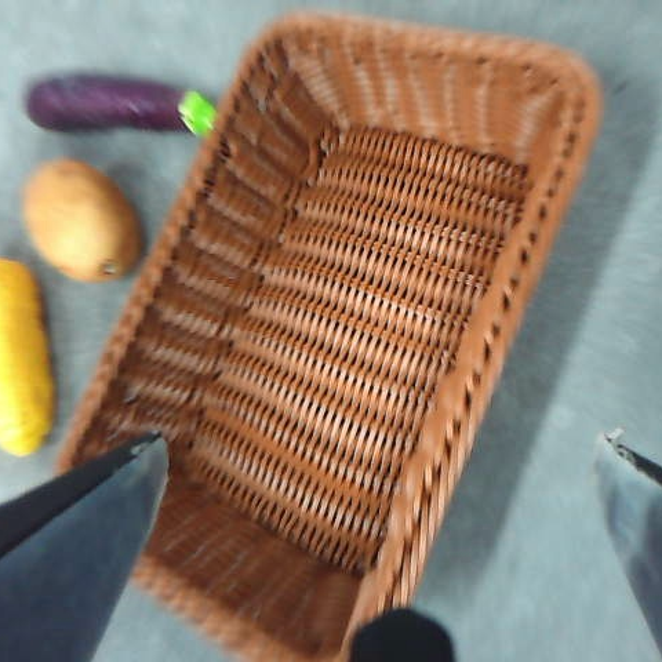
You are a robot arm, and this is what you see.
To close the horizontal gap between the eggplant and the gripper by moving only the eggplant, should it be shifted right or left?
right
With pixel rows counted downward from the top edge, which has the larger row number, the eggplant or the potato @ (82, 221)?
the potato
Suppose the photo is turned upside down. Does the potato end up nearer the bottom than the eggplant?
no
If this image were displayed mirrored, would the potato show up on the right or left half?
right
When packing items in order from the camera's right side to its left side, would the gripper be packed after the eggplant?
no
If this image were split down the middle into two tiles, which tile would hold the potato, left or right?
left
